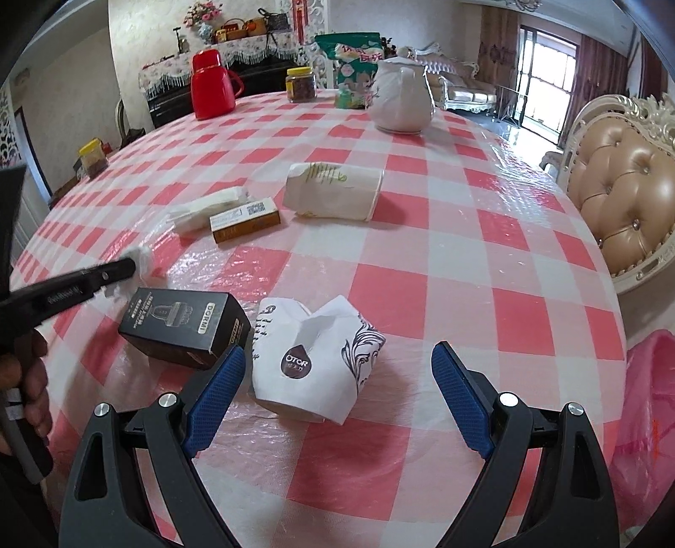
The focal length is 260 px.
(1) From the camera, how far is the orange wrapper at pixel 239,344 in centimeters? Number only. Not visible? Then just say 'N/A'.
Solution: N/A
(2) From this vantage point, how far off is the small tan box in centimeters? Number only. Not visible? Then just say 'N/A'.
Solution: 22.3
(3) Out of the point at 521,339 and the point at 514,396, which one is the farther away?
Solution: point at 521,339
(4) i need the depth for the checked tablecloth at pixel 422,261
Give it in centimeters. Number only. Not visible? Then just say 'N/A'.
Solution: 20.5
